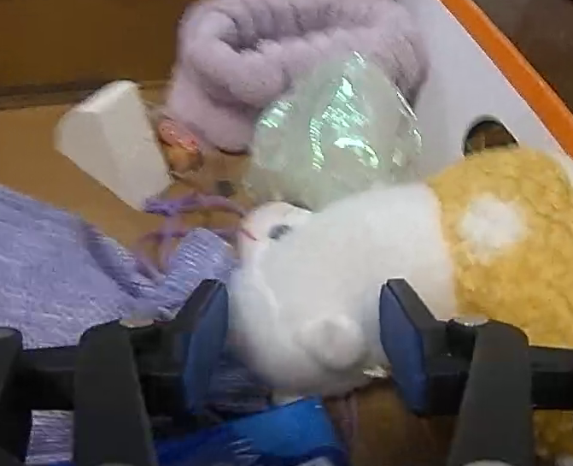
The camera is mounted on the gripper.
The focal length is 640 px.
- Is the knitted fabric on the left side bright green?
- No, the knitted fabric on the left is light purple.
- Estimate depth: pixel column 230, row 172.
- 0.241 m.
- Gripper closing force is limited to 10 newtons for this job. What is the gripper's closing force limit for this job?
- The closing force limit is 10 newtons.
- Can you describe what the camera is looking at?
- The camera looks down into a box holding a jumble of soft and small items, with a plush toy lying across the right side. Purple fabric, a fluffy lilac item and a shiny translucent object are around it. Two dark gripper fingers reach in from the lower edges of the view.
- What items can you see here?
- I can see a yellow-and-white plush toy, light purple fabric, a fluffy lilac item, a shiny translucent object, a white block, some purple string and a blue object at the bottom.
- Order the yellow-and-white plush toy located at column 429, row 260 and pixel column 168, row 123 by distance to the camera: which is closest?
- The yellow-and-white plush toy located at column 429, row 260.
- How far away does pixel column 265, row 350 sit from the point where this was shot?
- 0.152 m.
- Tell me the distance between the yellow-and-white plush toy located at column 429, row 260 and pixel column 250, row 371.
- 0.054 m.
